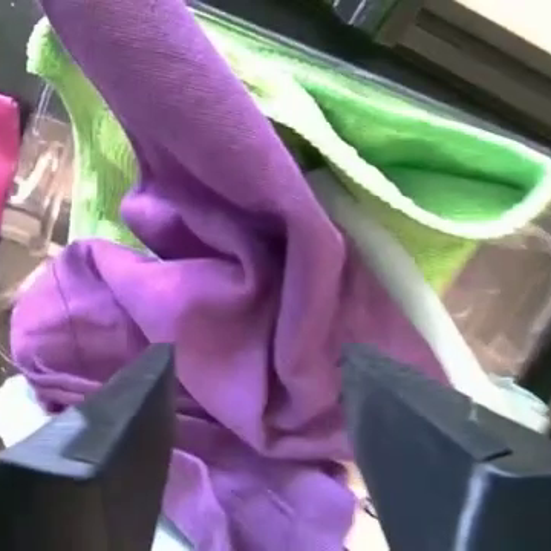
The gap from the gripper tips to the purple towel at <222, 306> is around 20mm.
